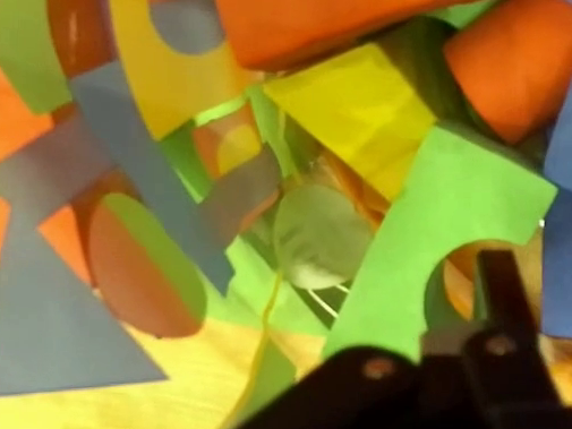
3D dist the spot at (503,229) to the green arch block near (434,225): 19 millimeters
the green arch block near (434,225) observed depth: 218 millimeters
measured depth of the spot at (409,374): 116 millimeters
